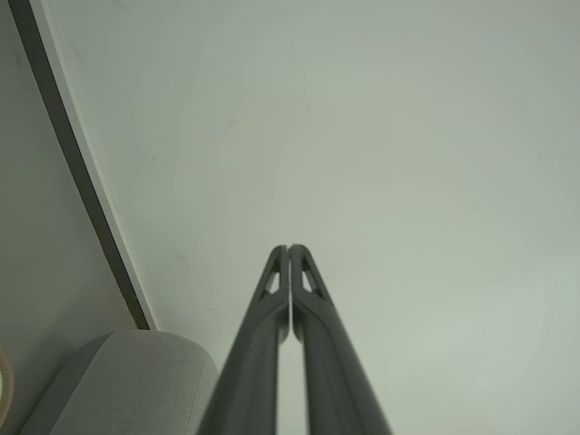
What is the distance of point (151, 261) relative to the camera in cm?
79.8

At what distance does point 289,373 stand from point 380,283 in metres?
0.480

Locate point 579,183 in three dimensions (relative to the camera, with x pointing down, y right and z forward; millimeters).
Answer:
(-78, 653, 656)

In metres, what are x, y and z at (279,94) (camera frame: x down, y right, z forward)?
(-0.237, -0.020, 0.577)

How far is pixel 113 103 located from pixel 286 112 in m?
0.347

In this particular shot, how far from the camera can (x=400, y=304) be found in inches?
34.15

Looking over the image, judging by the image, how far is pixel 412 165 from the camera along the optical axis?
2.138ft

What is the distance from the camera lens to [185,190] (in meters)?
0.683

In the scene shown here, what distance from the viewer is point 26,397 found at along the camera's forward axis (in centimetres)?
52.2

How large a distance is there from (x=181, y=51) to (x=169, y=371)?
61.7 centimetres

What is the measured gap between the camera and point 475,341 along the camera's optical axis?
0.946m

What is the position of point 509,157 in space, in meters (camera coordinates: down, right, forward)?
(-0.128, 0.470, 0.635)

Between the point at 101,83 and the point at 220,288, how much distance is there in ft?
1.874

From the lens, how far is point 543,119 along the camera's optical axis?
592 millimetres

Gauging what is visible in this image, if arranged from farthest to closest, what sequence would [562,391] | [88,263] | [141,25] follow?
[562,391] > [88,263] > [141,25]

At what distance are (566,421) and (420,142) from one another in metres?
1.560

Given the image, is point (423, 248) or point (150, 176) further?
point (423, 248)

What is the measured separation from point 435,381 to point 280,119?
1092mm

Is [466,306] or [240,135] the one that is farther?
[466,306]

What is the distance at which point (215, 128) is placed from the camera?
61.1 cm

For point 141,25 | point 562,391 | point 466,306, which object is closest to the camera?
point 141,25

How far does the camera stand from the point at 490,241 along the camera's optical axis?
747 mm

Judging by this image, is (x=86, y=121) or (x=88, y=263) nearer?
(x=86, y=121)
